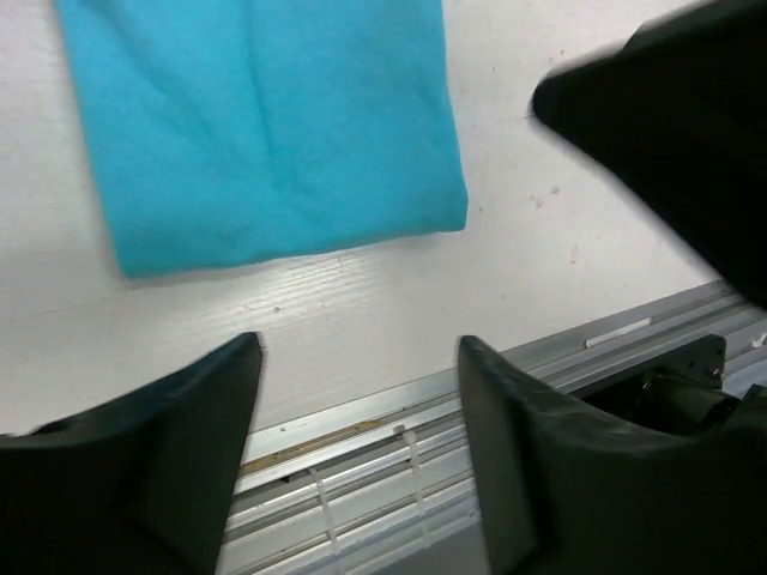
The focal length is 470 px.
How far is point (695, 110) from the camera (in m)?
0.106
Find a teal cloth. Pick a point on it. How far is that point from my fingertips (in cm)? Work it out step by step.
Where the fingertips would meet: pixel (357, 345), depth ≈ 14.9 cm
Teal cloth: pixel (259, 131), depth ≈ 22.5 cm
Forward = object depth - fingertip depth = 22.5 - 14.9 = 7.6 cm
Right of the fingertips ≈ -5.0 cm
Down from the fingertips ≈ -9.4 cm
Distance = √(forward² + right² + down²) = √(7.6² + (-5.0)² + (-9.4)²) = 13.1 cm
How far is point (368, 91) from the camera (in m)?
0.237
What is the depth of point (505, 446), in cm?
8.9
